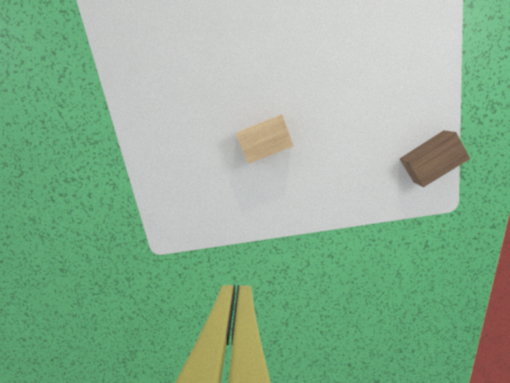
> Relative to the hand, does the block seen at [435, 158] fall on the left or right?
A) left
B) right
B
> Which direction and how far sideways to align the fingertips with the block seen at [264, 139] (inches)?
Right by 0.7 in.
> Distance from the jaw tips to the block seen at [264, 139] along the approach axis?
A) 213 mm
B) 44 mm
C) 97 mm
A
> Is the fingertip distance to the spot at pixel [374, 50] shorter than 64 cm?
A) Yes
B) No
A
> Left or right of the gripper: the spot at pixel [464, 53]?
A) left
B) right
B
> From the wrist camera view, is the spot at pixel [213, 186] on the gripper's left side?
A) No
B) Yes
B
